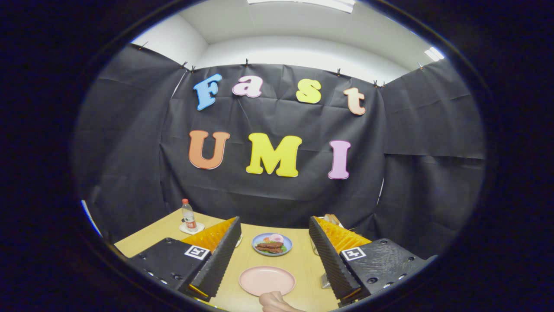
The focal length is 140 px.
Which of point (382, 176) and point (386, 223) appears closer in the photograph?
point (386, 223)

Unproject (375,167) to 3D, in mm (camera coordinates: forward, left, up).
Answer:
(895, -734, -81)

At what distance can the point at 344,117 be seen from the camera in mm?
937

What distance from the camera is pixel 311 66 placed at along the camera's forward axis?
0.953 m

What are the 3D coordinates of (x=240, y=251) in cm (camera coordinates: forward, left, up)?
(49.2, 18.8, -49.6)

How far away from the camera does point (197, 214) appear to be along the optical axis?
724 millimetres

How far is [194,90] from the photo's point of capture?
848 millimetres

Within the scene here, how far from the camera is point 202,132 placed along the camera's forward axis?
0.865 meters

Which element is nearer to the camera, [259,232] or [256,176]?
[259,232]

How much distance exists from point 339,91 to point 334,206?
104.9cm

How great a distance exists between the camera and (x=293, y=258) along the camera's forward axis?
478 mm

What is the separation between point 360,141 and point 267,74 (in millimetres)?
942

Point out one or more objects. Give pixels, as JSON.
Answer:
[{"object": "bare pink plate", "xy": [266, 280]}]

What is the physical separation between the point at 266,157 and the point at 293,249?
2.154 feet

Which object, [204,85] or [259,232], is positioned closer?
[259,232]

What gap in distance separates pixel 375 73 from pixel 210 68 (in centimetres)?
168.7

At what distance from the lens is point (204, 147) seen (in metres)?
0.868

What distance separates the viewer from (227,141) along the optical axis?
88.6 centimetres
